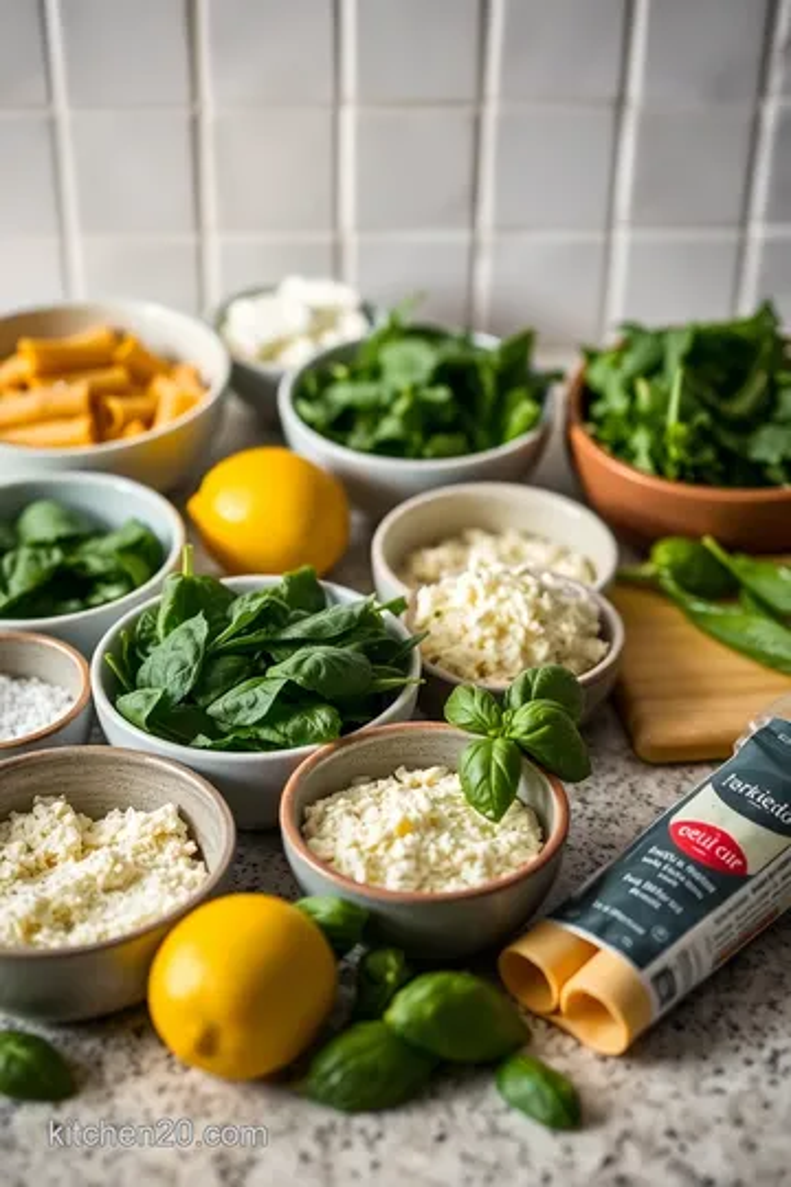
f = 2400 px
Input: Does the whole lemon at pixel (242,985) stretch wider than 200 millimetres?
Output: nope
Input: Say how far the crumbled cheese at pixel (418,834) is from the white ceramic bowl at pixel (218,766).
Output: around 92 millimetres
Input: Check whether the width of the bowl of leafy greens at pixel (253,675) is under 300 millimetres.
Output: yep
